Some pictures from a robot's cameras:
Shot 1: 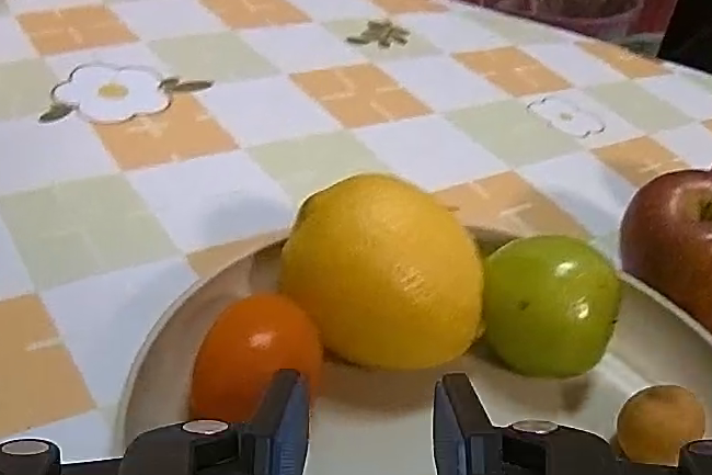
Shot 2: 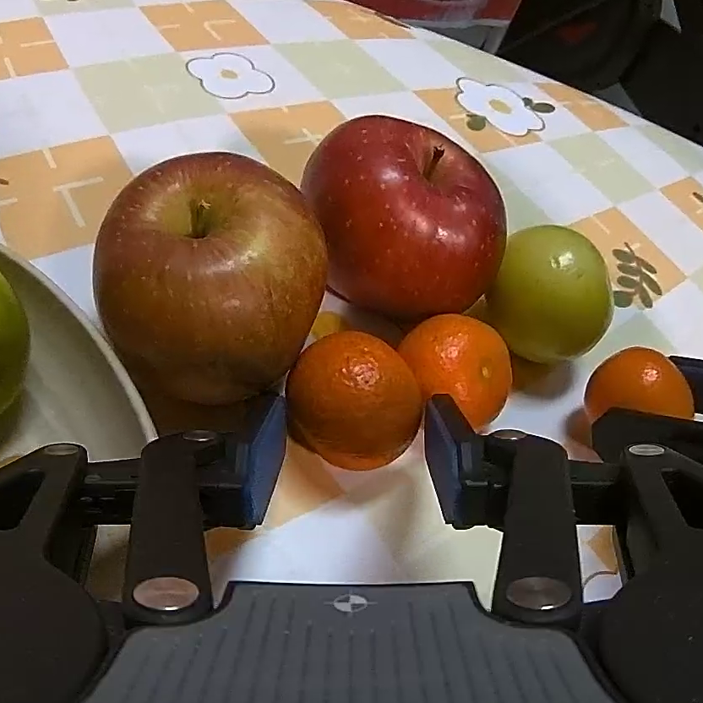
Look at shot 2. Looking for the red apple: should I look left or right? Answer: left
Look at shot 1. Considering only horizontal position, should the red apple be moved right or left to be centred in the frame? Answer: left
